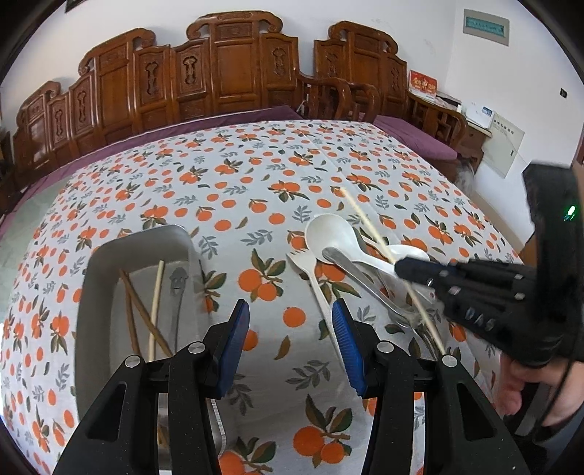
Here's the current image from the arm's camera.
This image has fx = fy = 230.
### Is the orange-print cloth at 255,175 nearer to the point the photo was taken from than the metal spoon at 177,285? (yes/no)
No.

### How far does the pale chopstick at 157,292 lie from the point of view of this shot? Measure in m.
Around 0.202 m.

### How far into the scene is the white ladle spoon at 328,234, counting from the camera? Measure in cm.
Around 25.3 cm.

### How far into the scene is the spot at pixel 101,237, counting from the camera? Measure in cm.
Around 25.4 cm.

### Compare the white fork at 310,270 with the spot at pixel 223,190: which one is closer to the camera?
The white fork at 310,270.

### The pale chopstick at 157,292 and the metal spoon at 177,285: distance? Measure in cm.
Around 2.4 cm.

